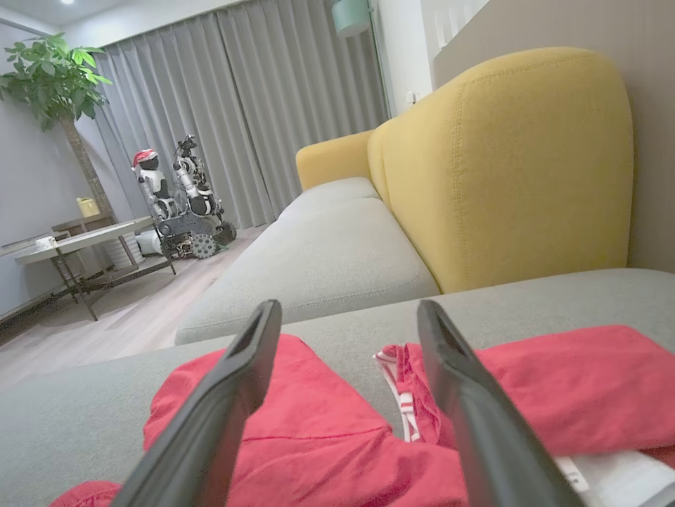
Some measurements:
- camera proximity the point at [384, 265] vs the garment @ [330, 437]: The garment @ [330, 437]
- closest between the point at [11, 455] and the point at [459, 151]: The point at [11, 455]
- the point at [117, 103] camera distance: 362.3 centimeters
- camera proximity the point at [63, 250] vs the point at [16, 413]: The point at [16, 413]
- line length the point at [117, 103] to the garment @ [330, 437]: 438.2 centimeters
